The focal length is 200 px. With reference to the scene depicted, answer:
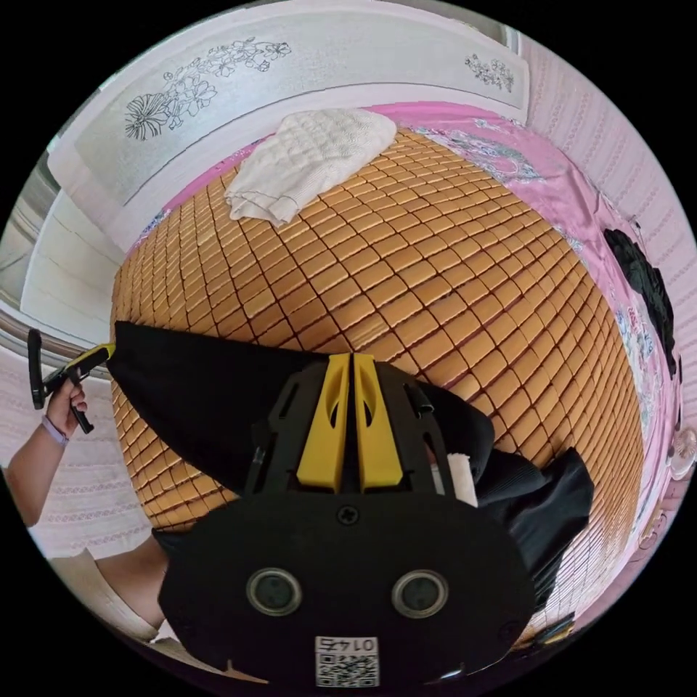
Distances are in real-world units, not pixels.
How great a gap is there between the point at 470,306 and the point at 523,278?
0.324 ft

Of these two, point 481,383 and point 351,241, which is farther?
point 351,241

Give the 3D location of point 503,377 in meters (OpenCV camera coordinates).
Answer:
(0.142, 0.021, 0.156)

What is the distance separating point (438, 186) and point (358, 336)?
0.278 metres

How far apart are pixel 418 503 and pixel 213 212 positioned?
463 mm

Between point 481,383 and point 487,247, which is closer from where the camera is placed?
point 481,383

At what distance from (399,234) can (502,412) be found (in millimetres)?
214

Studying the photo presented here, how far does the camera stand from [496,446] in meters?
0.142

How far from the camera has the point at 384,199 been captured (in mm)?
228

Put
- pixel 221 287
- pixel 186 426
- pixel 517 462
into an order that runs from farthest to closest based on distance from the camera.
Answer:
1. pixel 221 287
2. pixel 186 426
3. pixel 517 462

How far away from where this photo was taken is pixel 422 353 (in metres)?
0.170

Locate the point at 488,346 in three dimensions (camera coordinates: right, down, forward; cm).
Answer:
(13.0, -0.7, 16.5)

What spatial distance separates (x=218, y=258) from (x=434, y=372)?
30.1 cm

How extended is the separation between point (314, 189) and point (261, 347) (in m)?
0.224

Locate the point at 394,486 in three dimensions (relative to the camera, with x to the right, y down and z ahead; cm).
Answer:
(1.4, 4.2, 5.7)

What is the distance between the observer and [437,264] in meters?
0.193

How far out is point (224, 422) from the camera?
168 mm

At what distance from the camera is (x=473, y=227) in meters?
0.205

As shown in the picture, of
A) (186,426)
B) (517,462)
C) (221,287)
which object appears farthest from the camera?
(221,287)

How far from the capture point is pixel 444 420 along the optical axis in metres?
0.144

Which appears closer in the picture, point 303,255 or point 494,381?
point 494,381

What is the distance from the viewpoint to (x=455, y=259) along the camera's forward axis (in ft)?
0.632

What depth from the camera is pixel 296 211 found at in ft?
0.735
